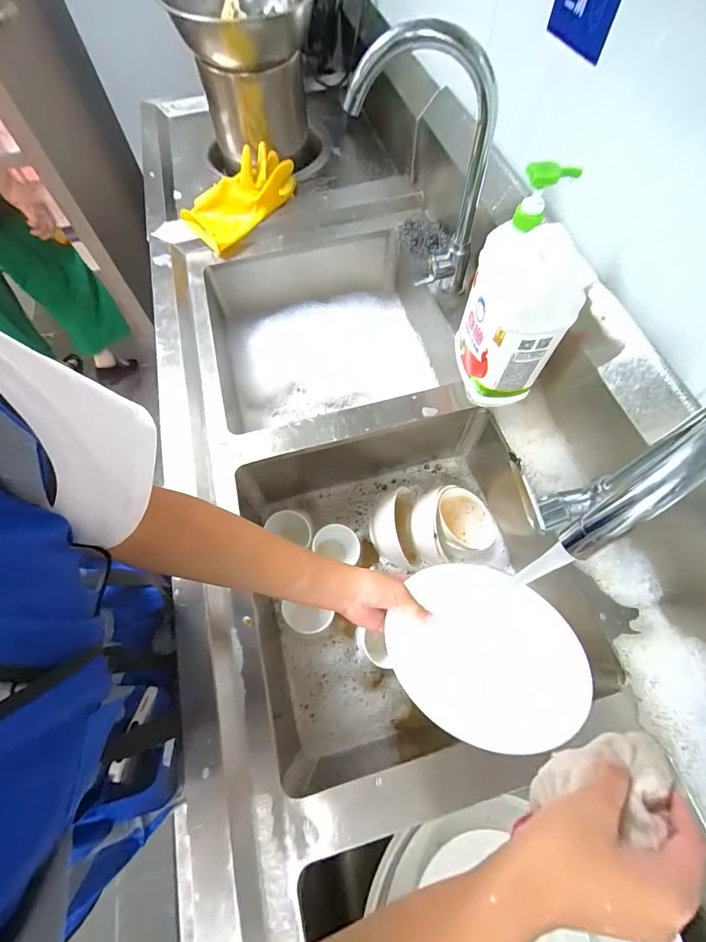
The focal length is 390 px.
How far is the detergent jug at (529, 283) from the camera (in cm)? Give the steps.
Edge pixels: (565, 166), (494, 407)
True span ≈ 31.4 cm
Apparent span = √((565 − 494)² + (407 − 166)²) = 251 px
Depth = focal length × true span ÷ apparent span = 390 × 31.4 ÷ 251 = 48.8 cm
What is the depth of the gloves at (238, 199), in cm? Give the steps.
Edge pixels: (291, 160), (207, 246)
True span ≈ 23.8 cm
Apparent span = √((291 − 207)² + (246 − 160)²) = 120 px
Depth = focal length × true span ÷ apparent span = 390 × 23.8 ÷ 120 = 77.3 cm
